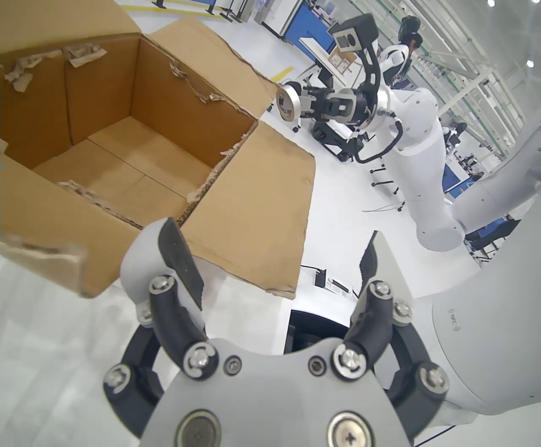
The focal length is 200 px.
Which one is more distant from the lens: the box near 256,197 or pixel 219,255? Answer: The box near 256,197
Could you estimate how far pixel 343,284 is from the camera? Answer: Approx. 1.414 meters
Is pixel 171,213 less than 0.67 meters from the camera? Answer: Yes
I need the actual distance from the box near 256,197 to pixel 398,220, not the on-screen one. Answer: Approx. 3.185 meters
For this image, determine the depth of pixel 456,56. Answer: Approx. 5.194 meters
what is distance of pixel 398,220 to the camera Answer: Approx. 2.874 meters
